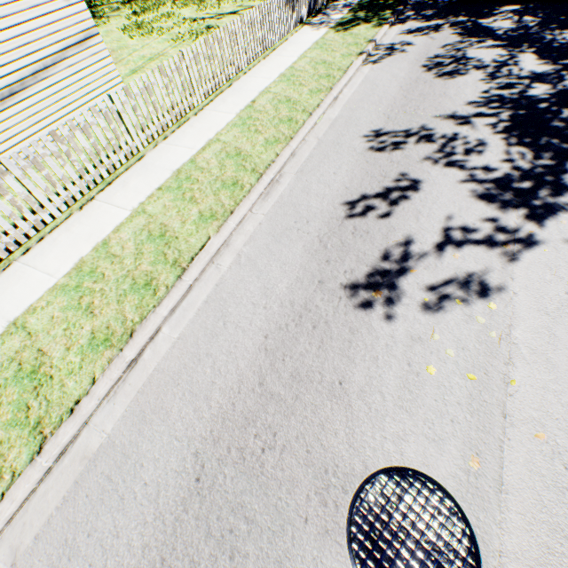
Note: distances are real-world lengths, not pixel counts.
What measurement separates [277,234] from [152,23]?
648 inches

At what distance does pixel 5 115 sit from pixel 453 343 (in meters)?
10.4

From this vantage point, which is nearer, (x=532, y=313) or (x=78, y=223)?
(x=532, y=313)

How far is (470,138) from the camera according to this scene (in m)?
6.09

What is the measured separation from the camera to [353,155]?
614 cm

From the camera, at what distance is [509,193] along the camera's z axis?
503 cm

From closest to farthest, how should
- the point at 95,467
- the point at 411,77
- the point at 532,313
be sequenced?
the point at 95,467 < the point at 532,313 < the point at 411,77

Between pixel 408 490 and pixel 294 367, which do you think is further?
pixel 294 367

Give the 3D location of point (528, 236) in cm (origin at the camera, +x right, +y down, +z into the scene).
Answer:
(384, -75, 446)

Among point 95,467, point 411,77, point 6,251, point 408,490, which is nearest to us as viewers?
point 408,490

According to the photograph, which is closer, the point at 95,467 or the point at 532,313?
the point at 95,467

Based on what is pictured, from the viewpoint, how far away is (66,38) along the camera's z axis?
7.31 metres

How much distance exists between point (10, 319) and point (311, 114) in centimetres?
736

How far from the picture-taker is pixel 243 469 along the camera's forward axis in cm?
303

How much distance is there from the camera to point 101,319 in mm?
4176

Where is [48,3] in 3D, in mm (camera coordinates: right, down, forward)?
(-5646, -6730, 6805)

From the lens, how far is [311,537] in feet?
8.76

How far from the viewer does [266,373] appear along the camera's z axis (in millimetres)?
3605

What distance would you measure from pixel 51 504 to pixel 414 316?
473 cm

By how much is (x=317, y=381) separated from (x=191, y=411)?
5.14ft

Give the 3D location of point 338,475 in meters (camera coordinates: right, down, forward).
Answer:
(0.56, 1.97, 2.93)

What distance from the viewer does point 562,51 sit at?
320 inches

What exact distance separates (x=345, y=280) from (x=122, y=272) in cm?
362
